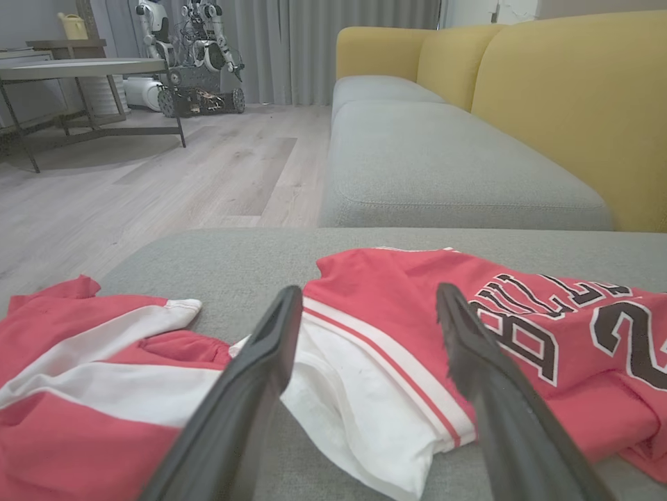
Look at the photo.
- Which is the more faraway one, pixel 329,481 or pixel 240,415? Tell me briefly.
- Seen from the camera, of pixel 329,481 and pixel 240,415 the further one is pixel 329,481.
- Am I right that pixel 292,98 is closer to the camera than pixel 22,480, or not?
- No
- I want to know how far pixel 499,149 is from the camera. Tell me briefly.
- Measured from the camera, pixel 499,149 is 774 mm away.
